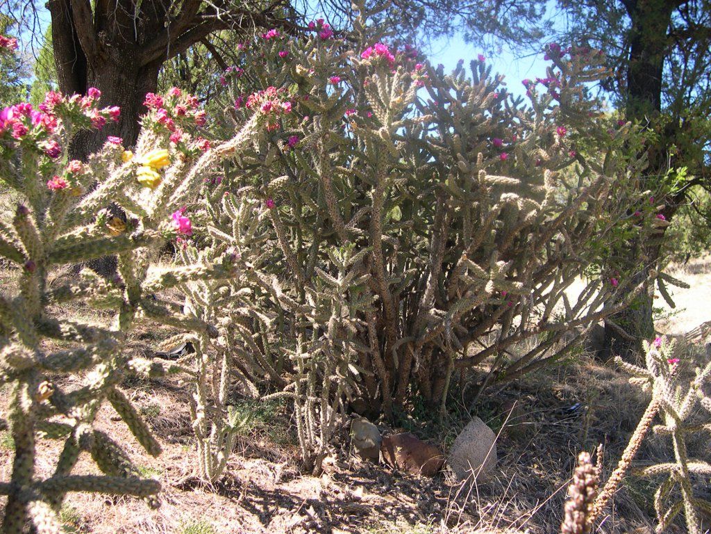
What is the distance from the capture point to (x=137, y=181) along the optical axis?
6.73 ft

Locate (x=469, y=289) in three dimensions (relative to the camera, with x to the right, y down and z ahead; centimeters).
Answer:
(69, 14, 333)

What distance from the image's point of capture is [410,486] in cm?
329

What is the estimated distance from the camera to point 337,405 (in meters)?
3.37

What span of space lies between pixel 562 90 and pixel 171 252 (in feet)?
16.6

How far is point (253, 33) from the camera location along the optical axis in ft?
16.2

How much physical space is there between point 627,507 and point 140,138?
3.36m

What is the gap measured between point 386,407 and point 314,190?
1.55 meters

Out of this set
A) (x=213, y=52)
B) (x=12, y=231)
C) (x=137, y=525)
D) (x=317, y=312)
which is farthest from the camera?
(x=213, y=52)

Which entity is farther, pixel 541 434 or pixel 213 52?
pixel 213 52

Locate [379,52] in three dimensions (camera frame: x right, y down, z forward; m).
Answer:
(0.13, -1.16, 3.00)

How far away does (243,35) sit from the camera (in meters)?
5.64

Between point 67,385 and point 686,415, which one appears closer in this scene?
point 686,415

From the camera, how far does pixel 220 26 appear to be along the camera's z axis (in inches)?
221

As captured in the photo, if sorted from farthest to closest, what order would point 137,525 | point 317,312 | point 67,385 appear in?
point 67,385
point 317,312
point 137,525

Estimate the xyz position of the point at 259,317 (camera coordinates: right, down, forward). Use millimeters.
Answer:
(-583, 305, 3359)

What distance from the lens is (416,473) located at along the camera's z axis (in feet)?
11.1

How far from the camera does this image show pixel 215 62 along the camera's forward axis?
23.3ft

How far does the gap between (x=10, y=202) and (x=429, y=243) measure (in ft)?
14.3

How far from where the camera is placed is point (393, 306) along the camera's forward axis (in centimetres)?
362

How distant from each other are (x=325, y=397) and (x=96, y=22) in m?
4.65

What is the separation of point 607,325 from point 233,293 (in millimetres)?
4104

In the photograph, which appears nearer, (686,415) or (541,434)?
(686,415)
